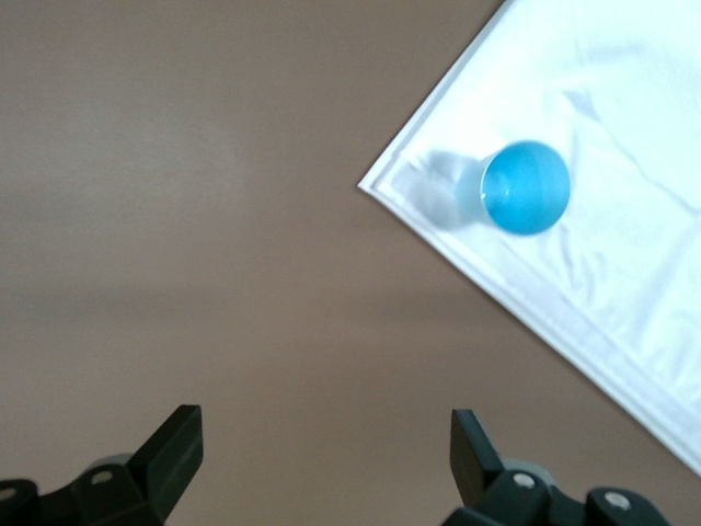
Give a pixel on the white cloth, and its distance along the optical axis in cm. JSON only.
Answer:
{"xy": [613, 275], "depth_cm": 44.2}

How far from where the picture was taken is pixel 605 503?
9.5cm

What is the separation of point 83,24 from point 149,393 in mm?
333

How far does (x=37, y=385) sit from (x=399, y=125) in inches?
16.46

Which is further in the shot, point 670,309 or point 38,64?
point 670,309

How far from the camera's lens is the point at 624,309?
44.8cm

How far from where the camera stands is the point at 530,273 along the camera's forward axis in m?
0.430

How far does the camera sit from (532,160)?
0.352 meters

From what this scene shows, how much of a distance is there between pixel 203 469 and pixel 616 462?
449mm

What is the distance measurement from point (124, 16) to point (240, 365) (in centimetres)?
32.6

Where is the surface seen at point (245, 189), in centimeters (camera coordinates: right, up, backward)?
(-9.9, 7.2, -38.9)

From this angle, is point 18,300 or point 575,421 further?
point 575,421

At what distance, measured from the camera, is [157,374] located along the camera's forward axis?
40.4 cm

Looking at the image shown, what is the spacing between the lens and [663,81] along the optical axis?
0.417 metres

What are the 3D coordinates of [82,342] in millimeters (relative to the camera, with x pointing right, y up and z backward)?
(-253, -70, -393)

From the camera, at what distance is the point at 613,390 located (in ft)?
1.506

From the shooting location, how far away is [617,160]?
42.4 cm
